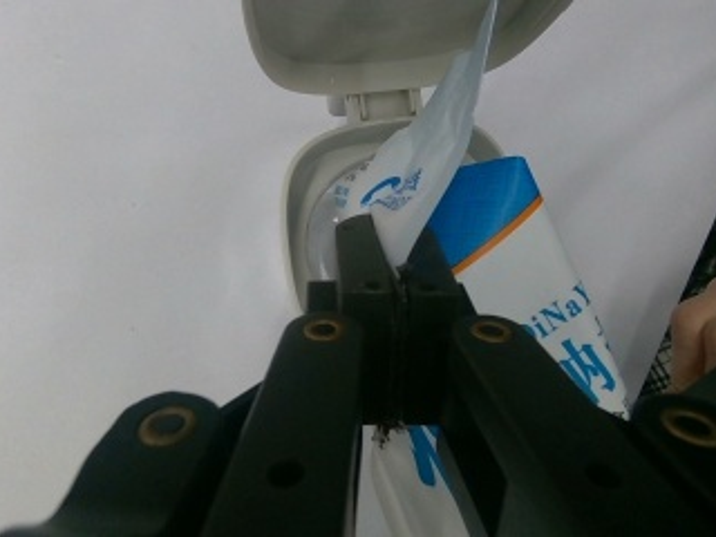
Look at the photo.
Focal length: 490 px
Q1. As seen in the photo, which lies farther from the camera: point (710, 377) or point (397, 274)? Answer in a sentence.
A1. Of the two, point (710, 377) and point (397, 274), the farther is point (710, 377).

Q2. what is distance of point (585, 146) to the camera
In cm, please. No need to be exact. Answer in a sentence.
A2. Judging by eye, point (585, 146) is 27 cm from the camera.

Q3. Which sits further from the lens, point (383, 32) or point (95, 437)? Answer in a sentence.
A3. Looking at point (95, 437) and point (383, 32), the one further back is point (95, 437).

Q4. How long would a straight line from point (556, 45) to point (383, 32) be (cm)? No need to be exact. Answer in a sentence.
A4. The actual distance between point (556, 45) and point (383, 32) is close to 18 cm.

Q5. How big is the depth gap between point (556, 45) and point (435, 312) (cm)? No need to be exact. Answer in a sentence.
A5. Point (556, 45) is more remote from the camera than point (435, 312) by 18 cm.

